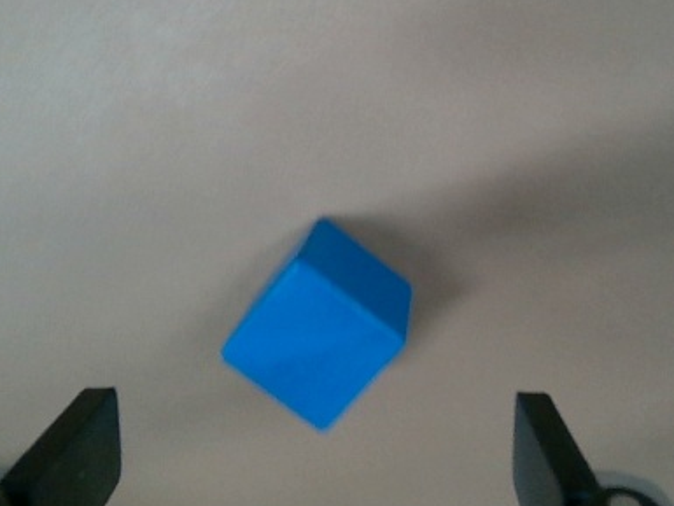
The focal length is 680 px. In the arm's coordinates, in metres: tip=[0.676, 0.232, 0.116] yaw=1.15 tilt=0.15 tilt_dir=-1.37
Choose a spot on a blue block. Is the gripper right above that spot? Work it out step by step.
Blue block: at (326, 323)
Where the gripper would land: (362, 289)
Offset right in the image ≈ -0.012 m
Offset up in the image ≈ -0.008 m
Image right, in the arm's axes = (cos(yaw), sin(yaw)) = (cos(1.15), sin(1.15)) = (0.408, 0.913)
Image up, in the arm's axes = (-sin(yaw), cos(yaw)) = (-0.913, 0.408)
Move = offset right × image right + offset up × image up = -0.012 × (0.408, 0.913) + (-0.008) × (-0.913, 0.408) = (0.002, -0.014) m
Target = tip + move = (0.676, 0.232) + (0.002, -0.014) = (0.678, 0.218) m
Distance to move = √(0.002² + (-0.014)²) = 0.014 m
Lined up (within 0.02 m)? 0.014 < 0.02, so yes
